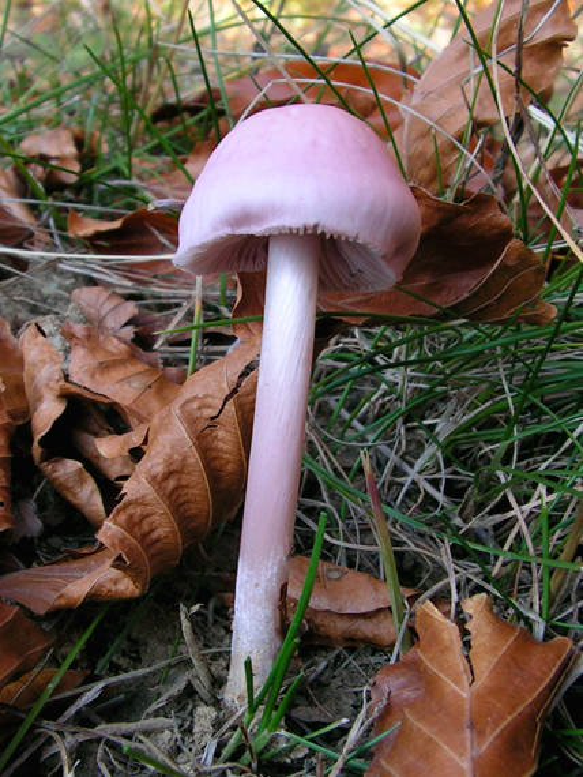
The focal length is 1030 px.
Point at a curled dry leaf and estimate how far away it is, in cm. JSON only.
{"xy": [446, 271], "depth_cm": 20.1}
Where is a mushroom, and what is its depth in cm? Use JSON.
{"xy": [305, 248], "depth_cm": 17.0}
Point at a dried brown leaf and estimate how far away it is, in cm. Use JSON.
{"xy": [467, 698], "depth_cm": 15.5}
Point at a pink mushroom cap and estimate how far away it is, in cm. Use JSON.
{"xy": [303, 198], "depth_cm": 14.8}
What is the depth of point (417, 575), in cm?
19.4
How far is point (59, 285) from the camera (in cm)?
24.9
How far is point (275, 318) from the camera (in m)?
0.171
